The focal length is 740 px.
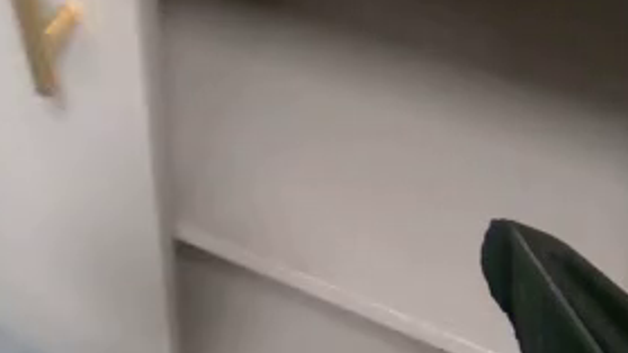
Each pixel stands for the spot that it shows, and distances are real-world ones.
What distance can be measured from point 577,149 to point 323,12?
0.213m

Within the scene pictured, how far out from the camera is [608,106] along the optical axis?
1.923ft

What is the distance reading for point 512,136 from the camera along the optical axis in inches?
22.28

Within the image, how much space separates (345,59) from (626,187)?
0.211 metres

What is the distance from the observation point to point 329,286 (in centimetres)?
49.4

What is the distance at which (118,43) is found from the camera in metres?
0.354

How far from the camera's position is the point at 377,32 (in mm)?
612

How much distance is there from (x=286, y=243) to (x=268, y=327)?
26.8 centimetres

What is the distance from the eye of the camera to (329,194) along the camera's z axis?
20.78 inches

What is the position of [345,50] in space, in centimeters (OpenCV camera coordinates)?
(2.0, -9.6, 60.0)

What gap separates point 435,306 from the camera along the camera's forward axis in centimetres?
48.8

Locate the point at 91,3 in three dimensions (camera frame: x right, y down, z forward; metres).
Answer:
(-0.104, -0.082, 0.342)

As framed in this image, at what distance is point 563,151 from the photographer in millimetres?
561

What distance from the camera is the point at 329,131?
0.557 meters

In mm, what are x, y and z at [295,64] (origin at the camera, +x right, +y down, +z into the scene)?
(-17, -86, 590)
